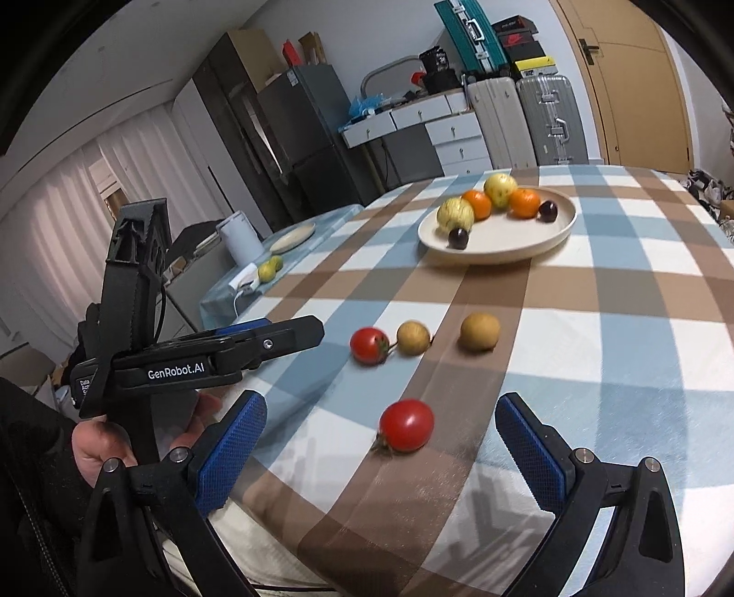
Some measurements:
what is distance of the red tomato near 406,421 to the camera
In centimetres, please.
The red tomato near 406,421 sits about 15.0 cm away.
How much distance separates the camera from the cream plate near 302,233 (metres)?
About 1.032 m.
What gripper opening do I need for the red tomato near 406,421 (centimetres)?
3.2 cm, roughly.
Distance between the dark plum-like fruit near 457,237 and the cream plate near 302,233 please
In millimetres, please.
Somewhere around 857 mm.
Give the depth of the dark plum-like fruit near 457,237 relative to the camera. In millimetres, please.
Roughly 308 mm.
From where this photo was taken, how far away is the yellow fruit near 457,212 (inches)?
Maybe 12.4 in.
